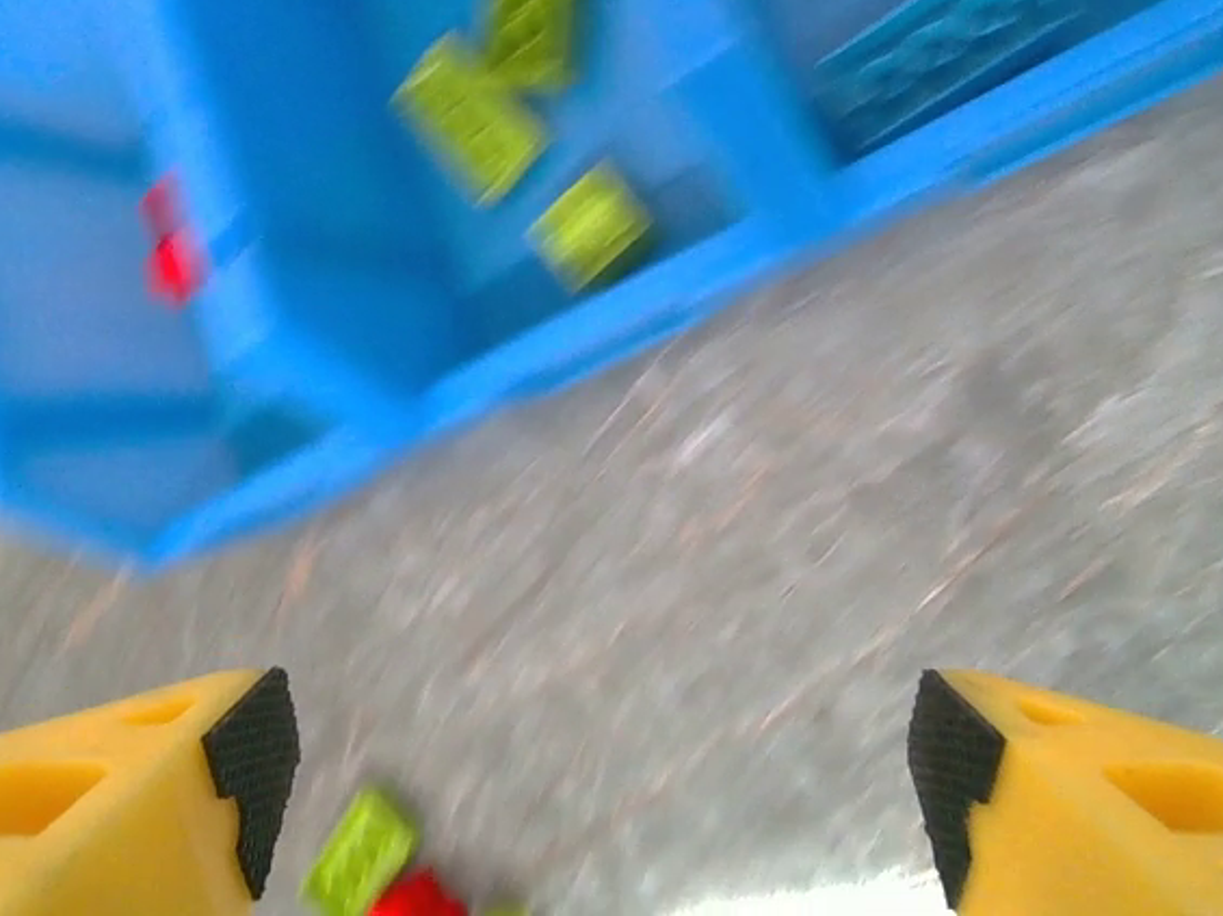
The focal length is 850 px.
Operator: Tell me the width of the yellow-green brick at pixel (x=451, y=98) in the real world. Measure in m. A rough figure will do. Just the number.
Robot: 0.04
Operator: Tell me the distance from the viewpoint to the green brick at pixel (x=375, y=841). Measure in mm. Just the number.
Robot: 362
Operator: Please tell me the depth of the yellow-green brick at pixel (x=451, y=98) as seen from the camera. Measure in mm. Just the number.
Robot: 334
